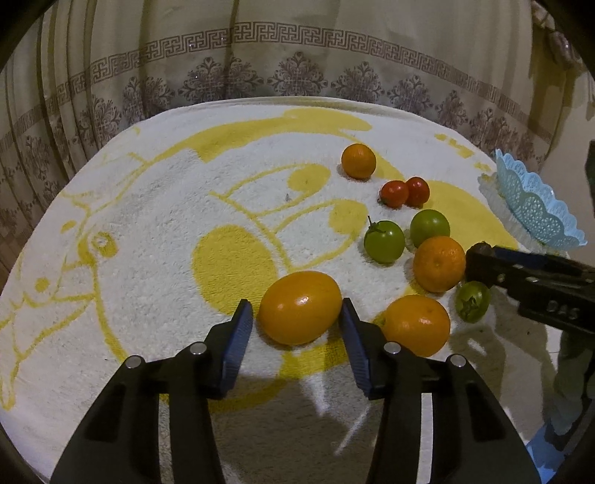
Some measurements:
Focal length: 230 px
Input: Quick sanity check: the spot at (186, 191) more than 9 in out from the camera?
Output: No.
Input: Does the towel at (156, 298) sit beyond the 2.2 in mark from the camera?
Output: Yes.
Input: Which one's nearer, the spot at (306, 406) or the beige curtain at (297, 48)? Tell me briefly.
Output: Should be the spot at (306, 406).
